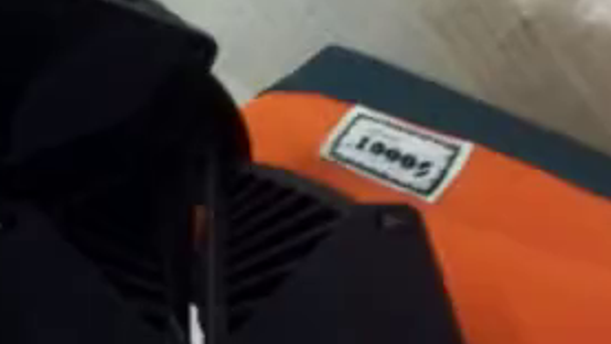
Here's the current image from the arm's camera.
Who's closer to the camera, pixel (9,325) or pixel (541,221)? Answer in a sentence. Pixel (9,325) is in front.
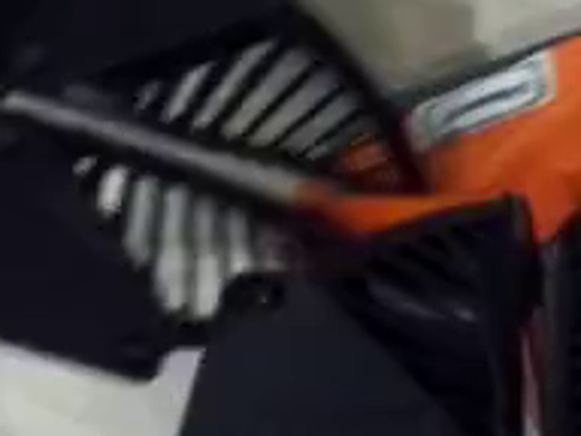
Who's closer to the camera, pixel (173,337) or pixel (431,28)? Answer in a sentence. Pixel (173,337) is in front.
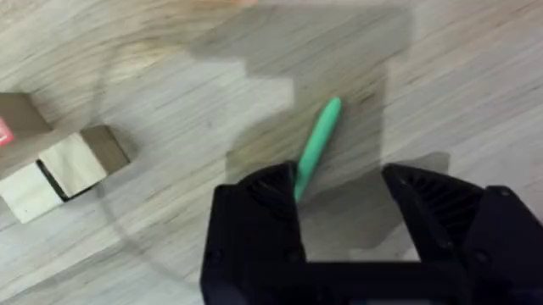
Who's closer to the camera, pixel (330,34) or pixel (198,275)? Answer in a sentence. Pixel (330,34) is in front.
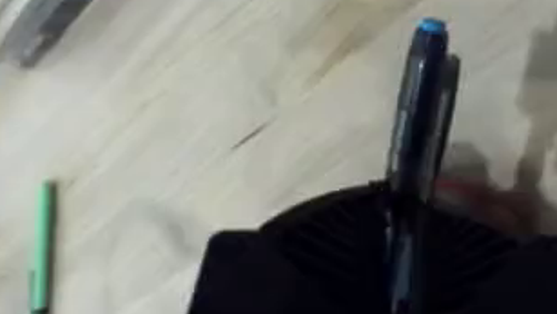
Who's closer to the camera, pixel (75,211) or pixel (450,182)? Answer in a sentence. Pixel (450,182) is in front.
